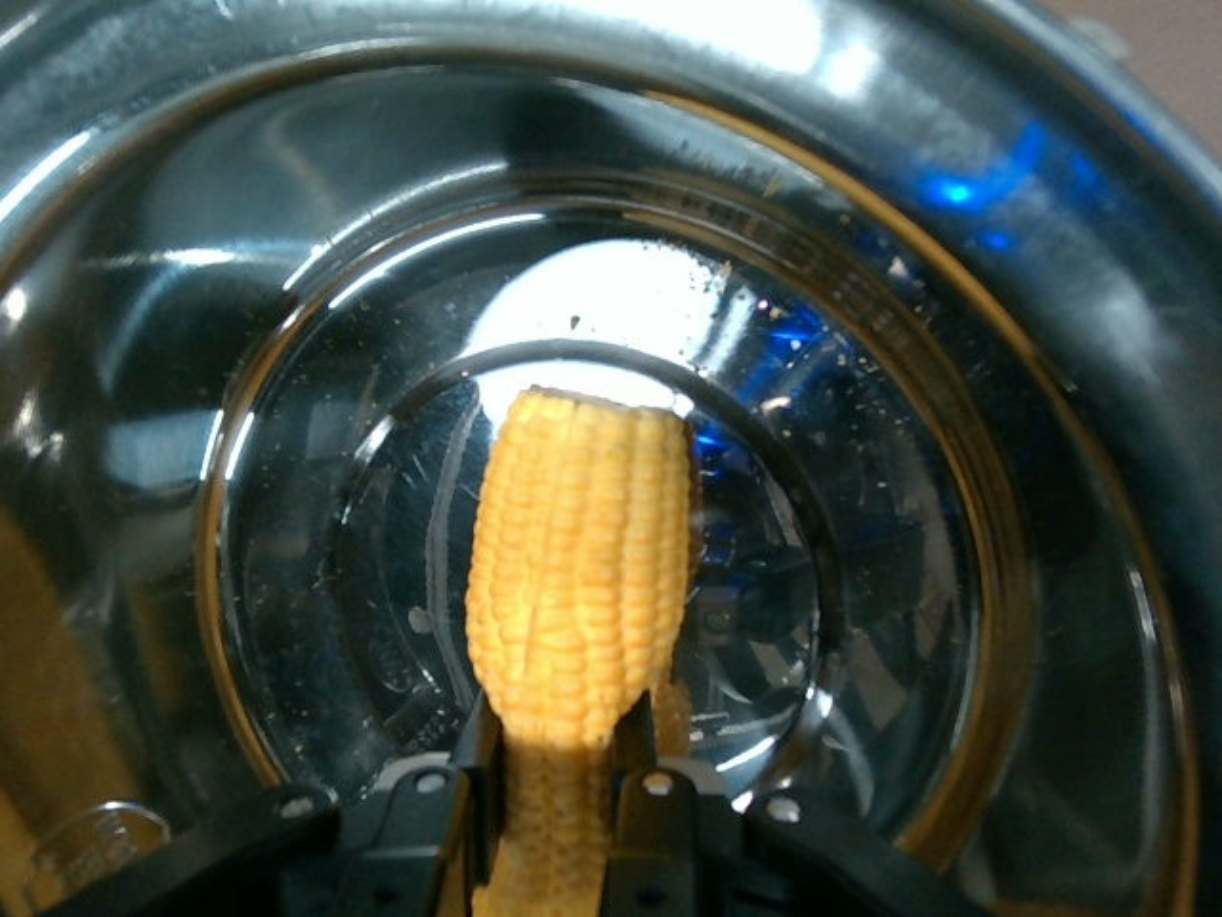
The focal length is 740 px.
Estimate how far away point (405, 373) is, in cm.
19.0
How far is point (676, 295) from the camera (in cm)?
17.6
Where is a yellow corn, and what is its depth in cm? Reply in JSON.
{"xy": [579, 558], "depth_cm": 12.9}
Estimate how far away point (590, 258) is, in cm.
17.7
